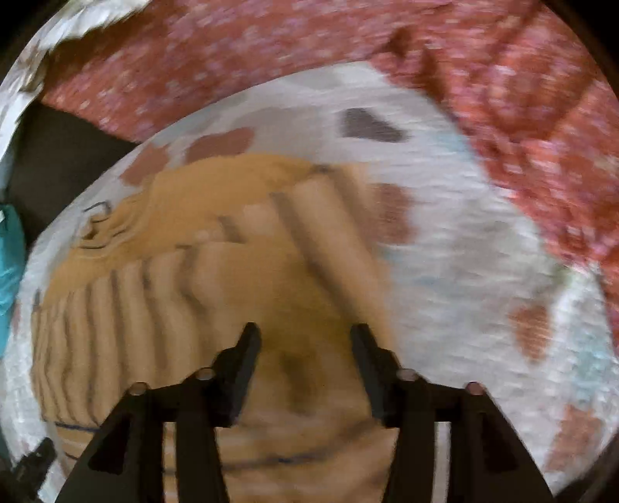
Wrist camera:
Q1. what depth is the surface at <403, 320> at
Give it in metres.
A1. 0.149 metres.

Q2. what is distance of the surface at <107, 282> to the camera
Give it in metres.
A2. 0.150 metres.

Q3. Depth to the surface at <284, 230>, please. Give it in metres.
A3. 0.152 metres.

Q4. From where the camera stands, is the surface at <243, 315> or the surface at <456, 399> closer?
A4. The surface at <456, 399>.

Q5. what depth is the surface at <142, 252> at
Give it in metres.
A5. 0.164 metres.

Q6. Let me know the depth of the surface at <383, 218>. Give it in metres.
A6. 0.180 metres.

